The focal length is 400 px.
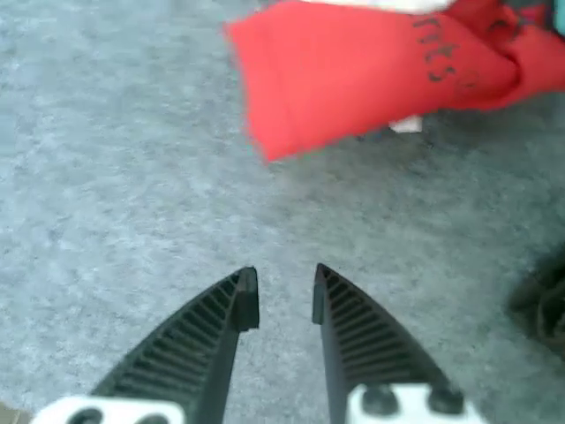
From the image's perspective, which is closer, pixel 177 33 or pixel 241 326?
pixel 241 326

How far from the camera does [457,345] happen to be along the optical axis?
24.9cm

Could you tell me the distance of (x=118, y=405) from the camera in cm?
7.4

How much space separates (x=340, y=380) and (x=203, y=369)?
30mm

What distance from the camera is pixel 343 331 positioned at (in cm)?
10.1

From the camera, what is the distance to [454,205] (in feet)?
0.763

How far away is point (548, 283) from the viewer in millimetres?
229

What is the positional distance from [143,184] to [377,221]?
14.1cm

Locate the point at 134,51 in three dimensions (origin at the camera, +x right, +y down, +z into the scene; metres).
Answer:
(-0.082, -0.091, 0.225)

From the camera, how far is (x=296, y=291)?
247 mm

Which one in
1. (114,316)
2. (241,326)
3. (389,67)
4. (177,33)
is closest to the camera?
(241,326)

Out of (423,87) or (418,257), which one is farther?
(418,257)

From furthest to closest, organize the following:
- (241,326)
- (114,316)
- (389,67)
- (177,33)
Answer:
(114,316), (177,33), (389,67), (241,326)

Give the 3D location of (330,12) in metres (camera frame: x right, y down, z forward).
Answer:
(0.023, -0.093, 0.185)

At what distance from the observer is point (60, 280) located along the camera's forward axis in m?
0.252

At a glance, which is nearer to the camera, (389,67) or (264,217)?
(389,67)

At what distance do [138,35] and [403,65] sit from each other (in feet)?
0.480

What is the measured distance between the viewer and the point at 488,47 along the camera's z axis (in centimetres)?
18.1

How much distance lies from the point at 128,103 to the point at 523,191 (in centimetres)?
23.2

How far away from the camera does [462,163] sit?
0.228m

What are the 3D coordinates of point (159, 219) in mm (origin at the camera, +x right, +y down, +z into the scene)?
(-74, 4, 242)

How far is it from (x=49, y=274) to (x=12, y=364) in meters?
0.072

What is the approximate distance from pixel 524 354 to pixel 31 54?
345 millimetres
